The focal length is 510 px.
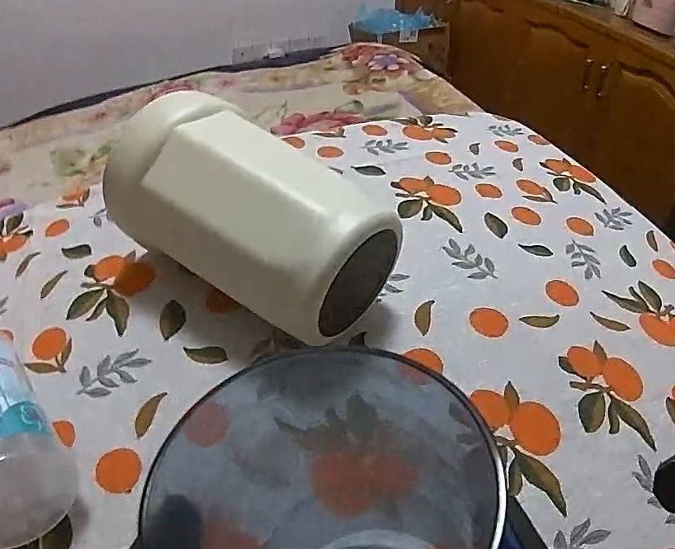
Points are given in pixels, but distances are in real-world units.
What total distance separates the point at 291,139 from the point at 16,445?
311mm

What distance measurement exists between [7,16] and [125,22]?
488 millimetres

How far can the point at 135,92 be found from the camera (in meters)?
1.235

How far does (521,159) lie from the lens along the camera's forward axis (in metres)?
0.390

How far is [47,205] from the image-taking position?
1.087ft

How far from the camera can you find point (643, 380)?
22.5 centimetres

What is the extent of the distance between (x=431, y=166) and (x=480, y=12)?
1.633m

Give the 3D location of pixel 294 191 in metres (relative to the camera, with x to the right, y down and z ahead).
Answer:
(-0.017, -0.034, 0.203)

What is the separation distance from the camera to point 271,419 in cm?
10.6

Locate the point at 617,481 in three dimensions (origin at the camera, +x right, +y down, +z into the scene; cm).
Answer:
(12.3, 8.5, 18.2)

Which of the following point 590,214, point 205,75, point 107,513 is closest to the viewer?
point 107,513

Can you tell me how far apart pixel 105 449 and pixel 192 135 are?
0.473 ft

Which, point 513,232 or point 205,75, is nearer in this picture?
point 513,232

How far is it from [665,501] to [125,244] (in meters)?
0.299

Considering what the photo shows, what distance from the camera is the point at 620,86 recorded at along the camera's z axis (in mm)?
1224

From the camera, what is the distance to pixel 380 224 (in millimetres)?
205

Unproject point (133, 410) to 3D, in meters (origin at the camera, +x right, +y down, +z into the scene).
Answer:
(-0.091, 0.057, 0.205)

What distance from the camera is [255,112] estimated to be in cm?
110.0

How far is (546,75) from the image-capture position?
57.89 inches

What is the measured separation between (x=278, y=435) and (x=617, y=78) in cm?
151.5

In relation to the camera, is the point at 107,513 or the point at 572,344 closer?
the point at 107,513

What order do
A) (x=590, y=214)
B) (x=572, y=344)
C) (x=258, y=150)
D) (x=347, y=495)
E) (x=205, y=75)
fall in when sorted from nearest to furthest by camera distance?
(x=347, y=495) < (x=258, y=150) < (x=572, y=344) < (x=590, y=214) < (x=205, y=75)

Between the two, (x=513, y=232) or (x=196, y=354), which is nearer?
(x=196, y=354)
